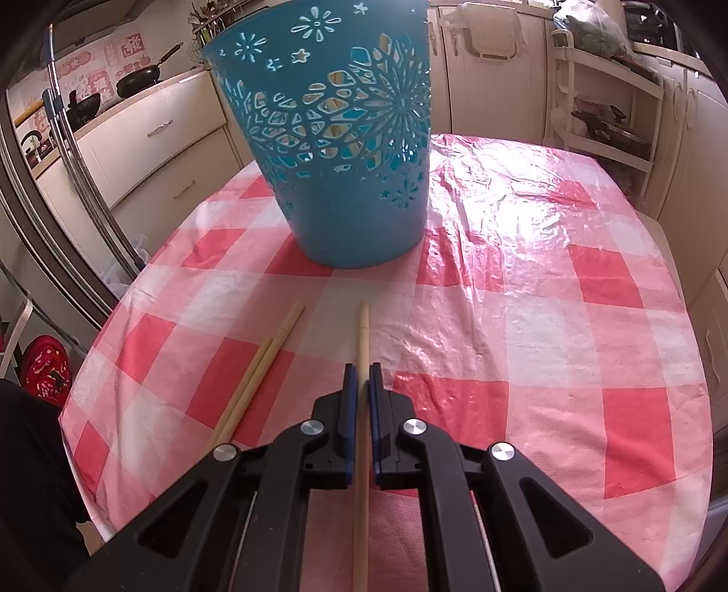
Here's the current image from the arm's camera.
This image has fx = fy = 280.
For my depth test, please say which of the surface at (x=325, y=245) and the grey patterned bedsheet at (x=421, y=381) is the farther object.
not in view

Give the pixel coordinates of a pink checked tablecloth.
(x=523, y=319)

